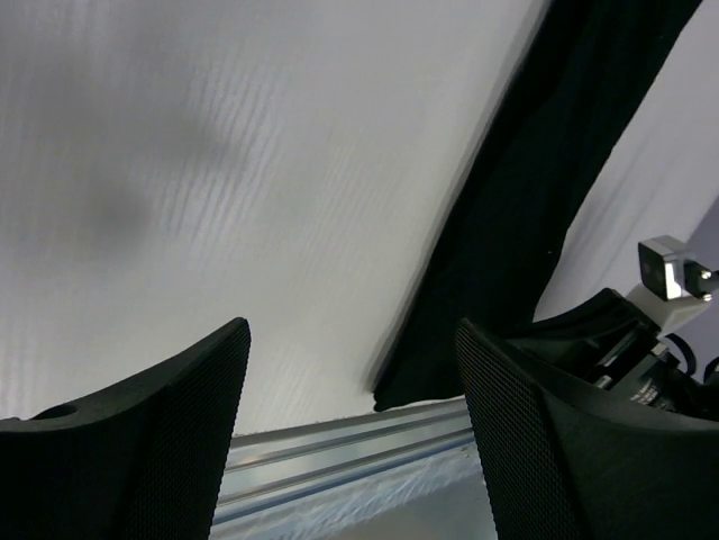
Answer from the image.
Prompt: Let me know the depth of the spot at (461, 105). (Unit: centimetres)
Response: 22.6 centimetres or so.

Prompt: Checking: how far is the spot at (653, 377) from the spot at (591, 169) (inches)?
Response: 6.6 inches or so.

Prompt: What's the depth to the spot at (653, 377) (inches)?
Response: Approximately 13.2 inches.

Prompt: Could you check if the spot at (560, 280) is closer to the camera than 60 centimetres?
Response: Yes.

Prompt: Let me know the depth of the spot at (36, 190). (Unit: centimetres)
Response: The depth is 13.5 centimetres.

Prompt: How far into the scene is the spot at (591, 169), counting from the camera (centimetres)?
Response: I'd estimate 33.3 centimetres.

